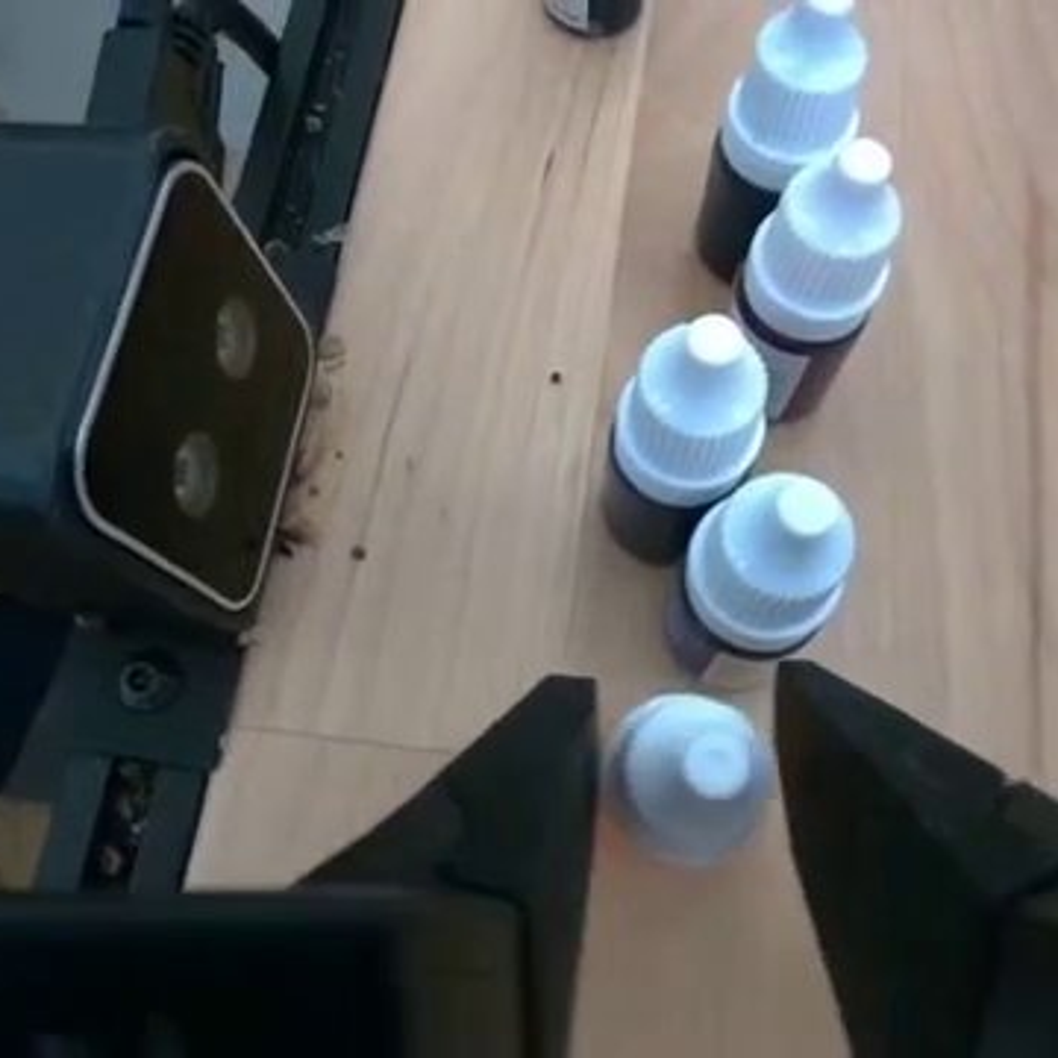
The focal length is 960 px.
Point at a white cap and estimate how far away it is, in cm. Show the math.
Pixel: (692, 407)
Opposite edges: (619, 406), (763, 415)
Size in pixels = √((763 - 619)² + (415 - 406)²) = 144 px
Physical size ≈ 1.6 cm
Depth = focal length × physical size / size in pixels = 960 × 1.6 / 144 = 10.7 cm
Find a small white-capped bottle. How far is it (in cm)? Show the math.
Pixel: (756, 598)
Opposite edges: (689, 556), (836, 607)
Size in pixels = √((836 - 689)² + (607 - 556)²) = 156 px
Physical size ≈ 1.6 cm
Depth = focal length × physical size / size in pixels = 960 × 1.6 / 156 = 9.8 cm
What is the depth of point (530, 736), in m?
0.083
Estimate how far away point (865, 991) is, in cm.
8.0
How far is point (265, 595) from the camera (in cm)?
13.7
